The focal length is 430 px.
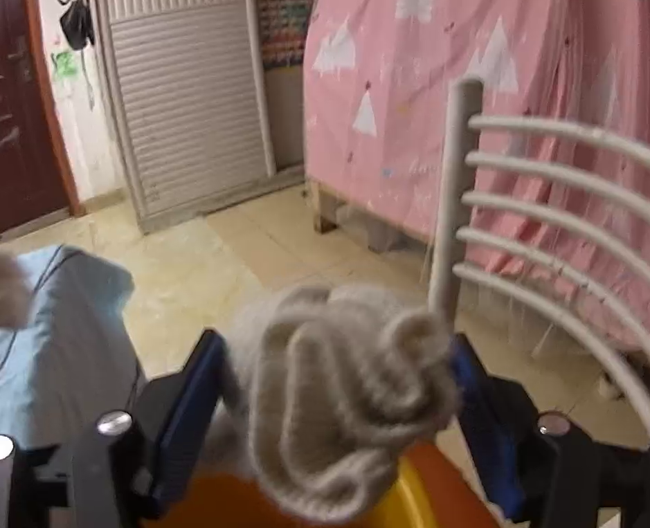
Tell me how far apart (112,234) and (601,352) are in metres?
2.238

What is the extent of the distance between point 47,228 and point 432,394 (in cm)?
275.4

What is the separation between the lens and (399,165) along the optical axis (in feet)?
4.302

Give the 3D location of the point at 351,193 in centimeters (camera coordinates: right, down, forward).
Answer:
(9.5, -25.5, 153.0)

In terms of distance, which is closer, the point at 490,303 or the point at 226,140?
the point at 490,303

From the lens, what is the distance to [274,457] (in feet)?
0.292

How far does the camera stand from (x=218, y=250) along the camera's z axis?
1.832m

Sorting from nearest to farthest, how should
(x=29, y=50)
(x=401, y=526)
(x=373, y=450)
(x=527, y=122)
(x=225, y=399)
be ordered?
1. (x=373, y=450)
2. (x=225, y=399)
3. (x=401, y=526)
4. (x=527, y=122)
5. (x=29, y=50)

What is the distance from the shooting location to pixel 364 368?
0.089m

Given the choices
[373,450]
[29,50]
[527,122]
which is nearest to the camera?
[373,450]

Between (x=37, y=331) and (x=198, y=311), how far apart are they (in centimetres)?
128.0

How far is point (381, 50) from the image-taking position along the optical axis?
48.77 inches

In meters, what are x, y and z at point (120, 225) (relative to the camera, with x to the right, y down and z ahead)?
(-1.111, -0.195, 2.129)

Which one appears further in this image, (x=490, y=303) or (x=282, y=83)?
(x=282, y=83)

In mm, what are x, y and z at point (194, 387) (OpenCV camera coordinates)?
(-30, 29, 93)

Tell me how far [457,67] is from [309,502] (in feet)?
3.984

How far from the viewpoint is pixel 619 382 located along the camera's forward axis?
9.79 inches

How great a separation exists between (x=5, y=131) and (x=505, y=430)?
2737 millimetres

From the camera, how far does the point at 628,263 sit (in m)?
0.238

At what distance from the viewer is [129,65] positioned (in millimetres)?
1620

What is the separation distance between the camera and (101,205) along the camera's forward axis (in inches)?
93.93

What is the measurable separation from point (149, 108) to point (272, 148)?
716mm
